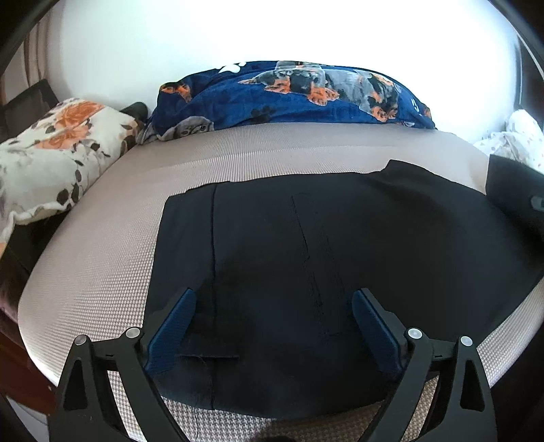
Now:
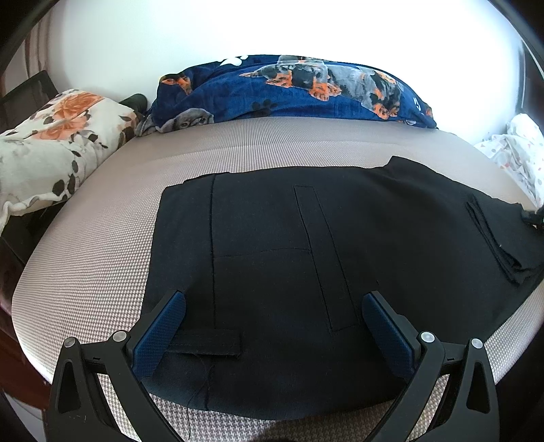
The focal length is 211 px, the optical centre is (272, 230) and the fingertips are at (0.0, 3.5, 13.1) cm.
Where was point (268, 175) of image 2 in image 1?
[267, 183]
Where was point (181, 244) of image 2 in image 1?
[184, 255]
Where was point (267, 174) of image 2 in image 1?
[266, 182]
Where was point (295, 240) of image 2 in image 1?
[293, 247]
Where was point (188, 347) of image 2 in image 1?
[193, 350]
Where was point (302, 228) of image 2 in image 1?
[300, 235]
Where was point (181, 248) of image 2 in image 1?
[183, 258]
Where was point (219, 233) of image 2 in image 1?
[220, 241]
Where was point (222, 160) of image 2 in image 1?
[223, 168]
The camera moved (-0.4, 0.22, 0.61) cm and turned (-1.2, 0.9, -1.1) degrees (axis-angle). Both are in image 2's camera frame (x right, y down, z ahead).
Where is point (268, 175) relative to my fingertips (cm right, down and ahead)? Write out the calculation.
Match in image 1: (267, 183)
Lens distortion: small
Without the rotation = (267, 183) rotated by (1.2, -0.9, 1.1) degrees = (265, 178)
Disparity in x = 265 - 268 = -3 px, too small to triangulate
Estimated depth: about 18.1 cm
Right of the camera = (x - centre x) * depth / focal length = (268 - 272) * 18.1 / 211 = -0.3 cm
Down from the camera = (y - centre y) * depth / focal length = (175 - 230) * 18.1 / 211 = -4.7 cm
Offset = (right, down, depth) - fingertips = (-0.3, -4.7, 18.1) - (0.0, 3.5, 13.1) = (-0.3, -8.2, 5.0) cm
Would closing now pinch that exact spot? no
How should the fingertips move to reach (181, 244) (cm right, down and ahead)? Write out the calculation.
Match in image 1: (184, 255)
Lens distortion: small
Without the rotation = (184, 255) rotated by (1.2, -0.9, 1.1) degrees = (180, 249)
Disparity in y = 249 - 244 = 5 px, too small to triangulate
Estimated depth: about 13.7 cm
Right of the camera: about -6.3 cm
Down from the camera: about 1.0 cm
Offset = (right, down, depth) - fingertips = (-6.3, 1.0, 13.7) - (0.0, 3.5, 13.1) = (-6.3, -2.5, 0.6) cm
Would closing now pinch that exact spot? no
